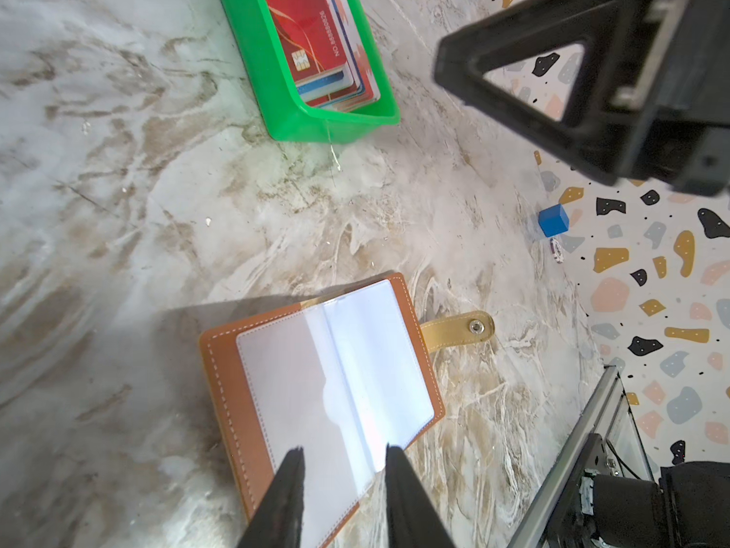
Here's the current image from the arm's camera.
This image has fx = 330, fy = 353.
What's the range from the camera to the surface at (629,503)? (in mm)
333 mm
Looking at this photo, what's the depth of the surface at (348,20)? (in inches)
8.8 in
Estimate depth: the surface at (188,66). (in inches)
6.9 in
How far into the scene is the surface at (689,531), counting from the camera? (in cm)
29.1 cm
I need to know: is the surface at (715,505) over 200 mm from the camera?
yes
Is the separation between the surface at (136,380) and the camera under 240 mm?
yes
